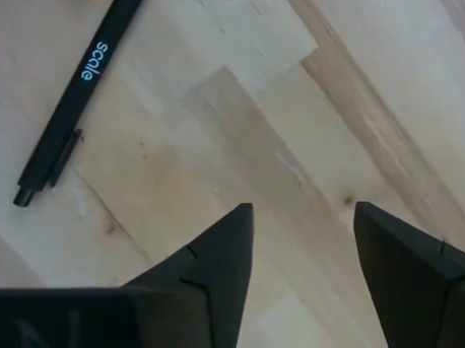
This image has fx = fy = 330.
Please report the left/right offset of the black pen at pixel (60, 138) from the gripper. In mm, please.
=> left: 115
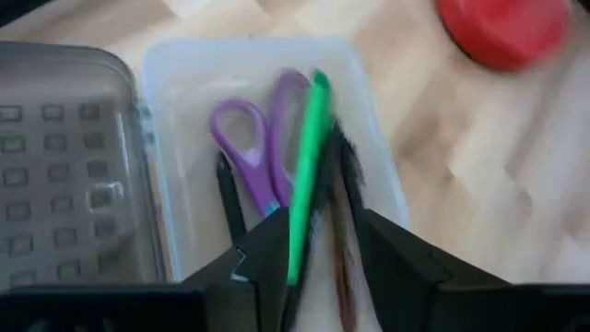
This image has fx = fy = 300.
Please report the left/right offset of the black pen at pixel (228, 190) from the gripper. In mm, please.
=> left: 51
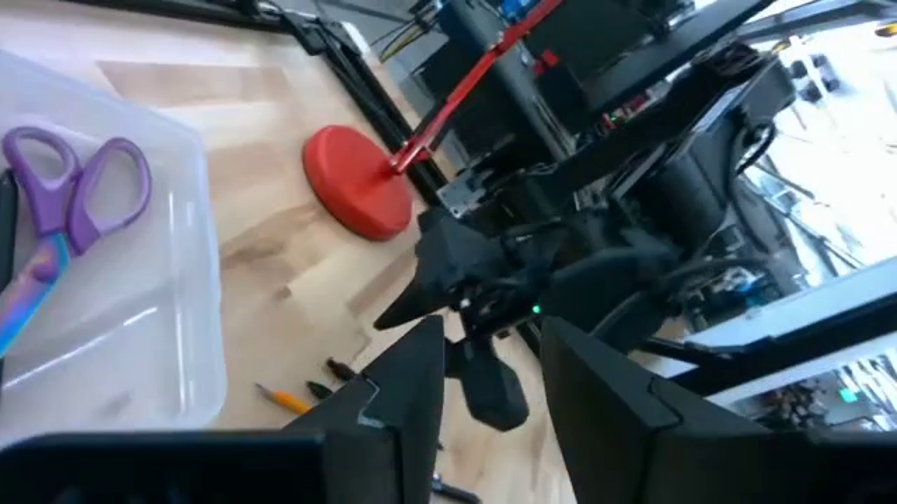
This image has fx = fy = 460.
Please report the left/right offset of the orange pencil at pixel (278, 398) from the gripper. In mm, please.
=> left: 133
